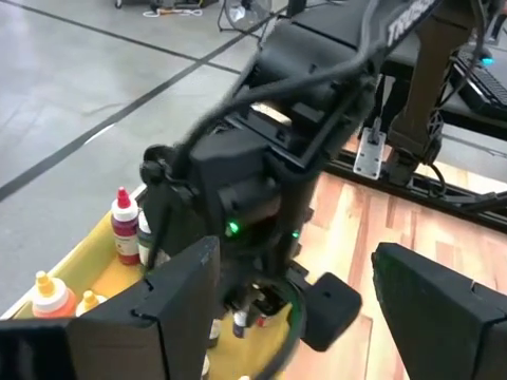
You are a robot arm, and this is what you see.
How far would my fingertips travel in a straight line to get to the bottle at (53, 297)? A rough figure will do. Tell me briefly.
That's about 29 cm.
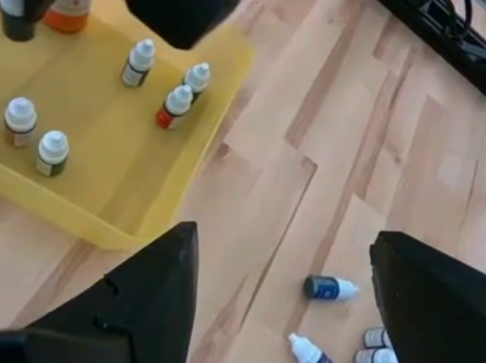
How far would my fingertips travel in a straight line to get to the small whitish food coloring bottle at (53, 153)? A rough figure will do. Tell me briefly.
That's about 21 cm.
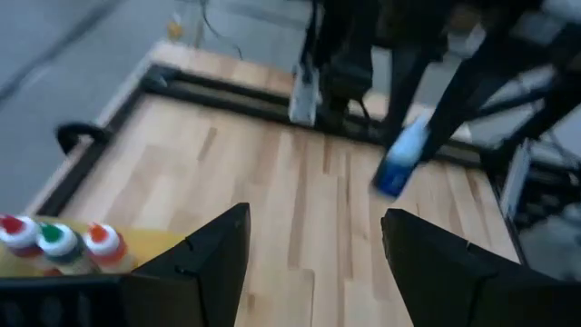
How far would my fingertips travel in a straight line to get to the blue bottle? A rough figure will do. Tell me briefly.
That's about 7 cm.
